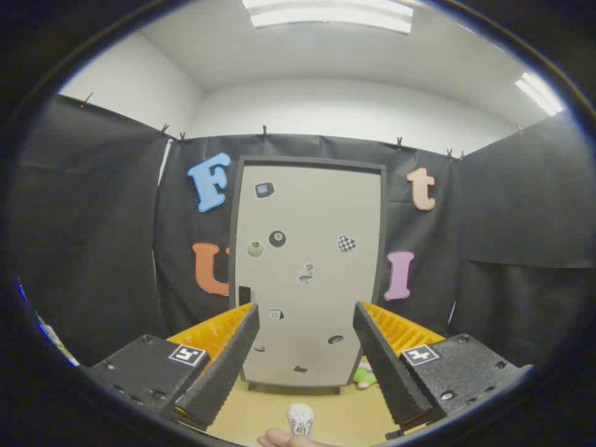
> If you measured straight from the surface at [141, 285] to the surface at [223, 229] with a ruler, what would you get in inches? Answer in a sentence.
A string stretched from the surface at [141, 285] to the surface at [223, 229] would measure 24.6 inches.
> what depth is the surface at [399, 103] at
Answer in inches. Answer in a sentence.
Measured from the camera, the surface at [399, 103] is 46.4 inches away.
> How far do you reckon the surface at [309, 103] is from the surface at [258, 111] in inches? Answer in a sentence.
The vector from the surface at [309, 103] to the surface at [258, 111] has a length of 15.1 inches.
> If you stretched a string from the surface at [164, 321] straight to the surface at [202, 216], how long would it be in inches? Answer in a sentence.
distance from the surface at [164, 321] to the surface at [202, 216] is roughly 31.2 inches
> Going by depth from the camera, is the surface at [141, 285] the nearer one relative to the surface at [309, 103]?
yes
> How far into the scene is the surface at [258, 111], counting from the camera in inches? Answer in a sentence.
The surface at [258, 111] lies at roughly 49.2 inches from the camera.
